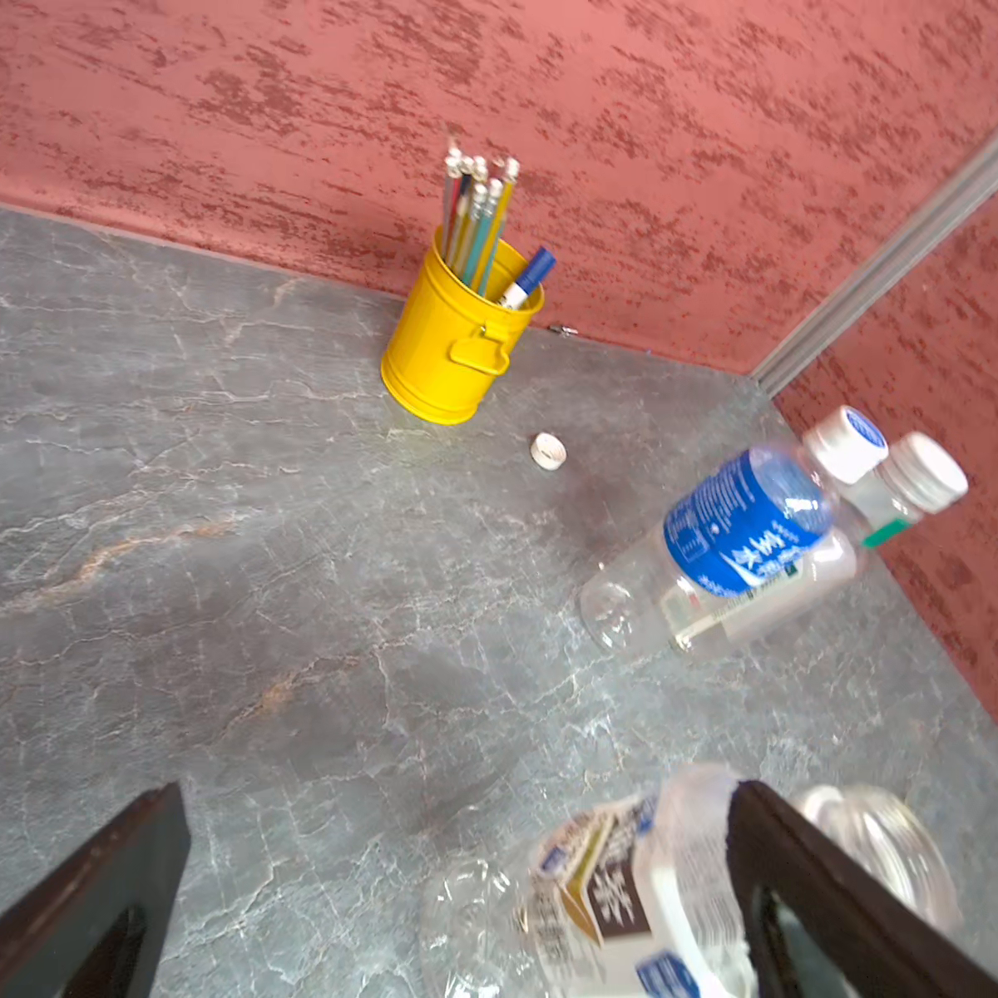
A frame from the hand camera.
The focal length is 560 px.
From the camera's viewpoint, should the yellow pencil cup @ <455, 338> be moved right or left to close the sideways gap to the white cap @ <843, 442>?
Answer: right
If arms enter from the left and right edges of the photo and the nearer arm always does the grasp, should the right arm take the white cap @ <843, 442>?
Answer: yes
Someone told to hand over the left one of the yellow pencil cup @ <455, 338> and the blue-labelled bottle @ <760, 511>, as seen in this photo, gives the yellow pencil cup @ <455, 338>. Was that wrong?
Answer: no
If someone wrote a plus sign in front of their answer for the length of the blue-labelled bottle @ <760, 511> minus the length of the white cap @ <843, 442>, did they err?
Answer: no
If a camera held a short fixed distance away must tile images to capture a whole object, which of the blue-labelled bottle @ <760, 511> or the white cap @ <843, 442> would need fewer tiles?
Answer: the white cap
